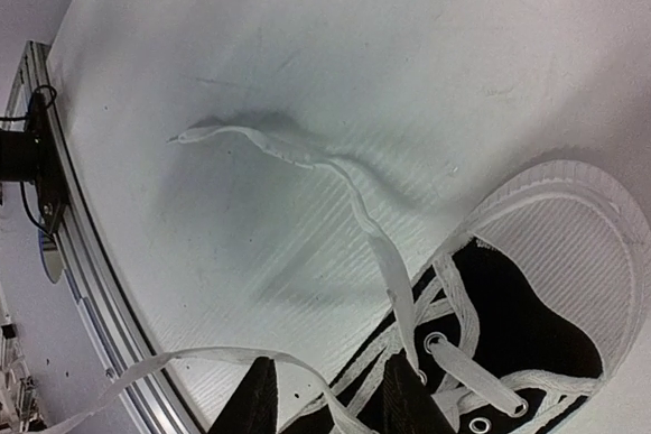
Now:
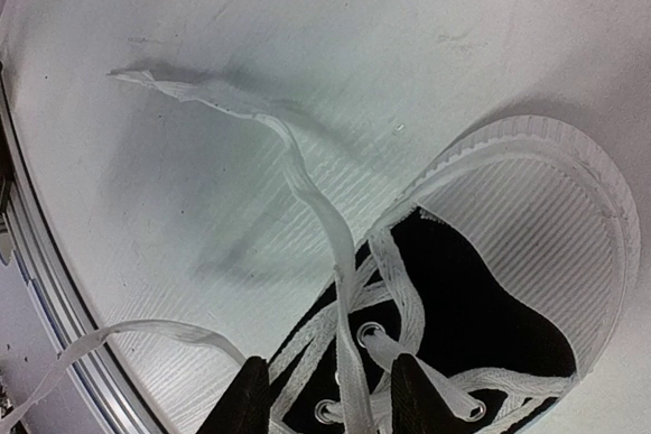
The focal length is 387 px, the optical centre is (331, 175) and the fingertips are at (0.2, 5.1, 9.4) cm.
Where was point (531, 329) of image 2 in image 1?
[566, 337]
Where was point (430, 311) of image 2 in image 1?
[484, 322]
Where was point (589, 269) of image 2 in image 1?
[613, 286]
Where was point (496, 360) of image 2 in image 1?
[538, 363]
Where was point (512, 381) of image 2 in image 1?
[550, 381]
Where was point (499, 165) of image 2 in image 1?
[540, 203]
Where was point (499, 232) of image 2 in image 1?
[540, 257]
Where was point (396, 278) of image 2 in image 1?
[457, 295]
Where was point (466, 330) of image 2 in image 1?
[513, 338]
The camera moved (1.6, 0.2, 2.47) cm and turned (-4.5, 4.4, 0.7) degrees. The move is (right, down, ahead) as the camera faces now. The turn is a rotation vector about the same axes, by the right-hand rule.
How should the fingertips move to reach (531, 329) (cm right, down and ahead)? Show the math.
In image 1: (566, 337)
Lens distortion: too large to triangulate
Depth by eye ≈ 9.5 cm
Right of the camera ≈ 5.8 cm
Down from the camera ≈ 4.4 cm
From the fingertips = (right, down, depth) − fingertips = (5.8, 4.4, 9.5) − (0.2, 5.1, 9.4) = (5.6, -0.7, 0.1) cm
Between the fingers? no
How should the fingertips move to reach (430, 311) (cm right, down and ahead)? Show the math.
In image 1: (484, 322)
Lens distortion: too large to triangulate
Depth by eye ≈ 10.4 cm
Right of the camera ≈ 2.9 cm
Down from the camera ≈ 3.9 cm
From the fingertips = (right, down, depth) − fingertips = (2.9, 3.9, 10.4) − (0.2, 5.1, 9.4) = (2.7, -1.2, 1.0) cm
Between the fingers? maybe
